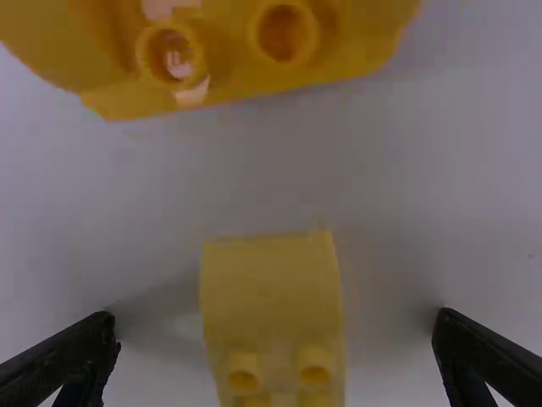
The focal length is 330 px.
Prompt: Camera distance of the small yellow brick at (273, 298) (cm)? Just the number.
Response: 7

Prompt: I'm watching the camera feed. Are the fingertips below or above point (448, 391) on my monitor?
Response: above

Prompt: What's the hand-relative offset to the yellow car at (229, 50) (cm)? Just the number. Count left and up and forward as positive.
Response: (1, 7, -2)

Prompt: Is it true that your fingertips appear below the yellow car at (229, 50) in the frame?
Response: yes

